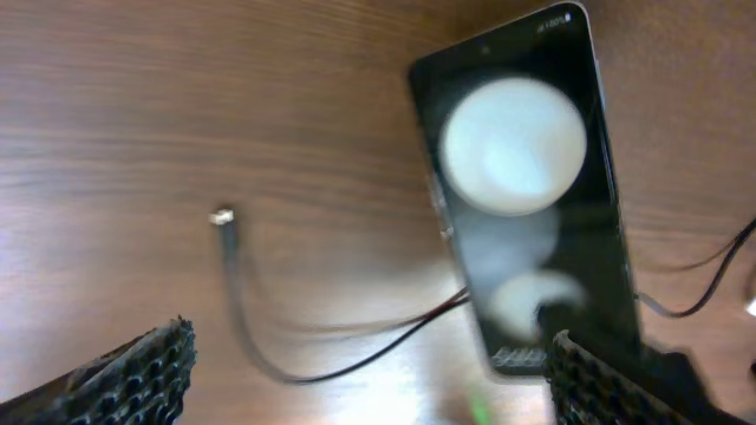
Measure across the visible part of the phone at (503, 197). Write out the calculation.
Actual size ≈ 7.1 cm
Opposite edges: (437, 211), (613, 176)
Size in pixels = √((613 − 437)² + (211 − 176)²) = 179 px
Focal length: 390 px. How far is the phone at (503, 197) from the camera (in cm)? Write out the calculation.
Distance from the camera = focal length × actual size ÷ size in pixels = 390 × 7.1 ÷ 179 = 15.5 cm
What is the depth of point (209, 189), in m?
0.21
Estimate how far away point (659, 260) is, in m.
0.32
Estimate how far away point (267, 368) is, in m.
0.30
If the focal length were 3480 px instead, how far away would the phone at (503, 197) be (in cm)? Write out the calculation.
Distance from the camera = focal length × actual size ÷ size in pixels = 3480 × 7.1 ÷ 179 = 138.0 cm
